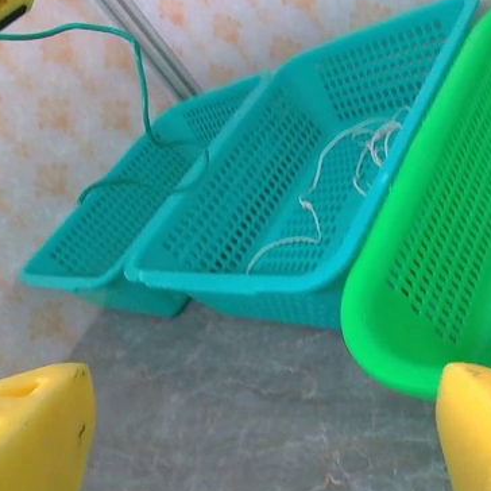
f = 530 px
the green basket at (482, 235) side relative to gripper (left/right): right
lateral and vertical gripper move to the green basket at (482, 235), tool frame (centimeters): right by 15.1 and down by 11.6
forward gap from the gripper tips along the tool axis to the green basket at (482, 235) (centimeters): 24.6
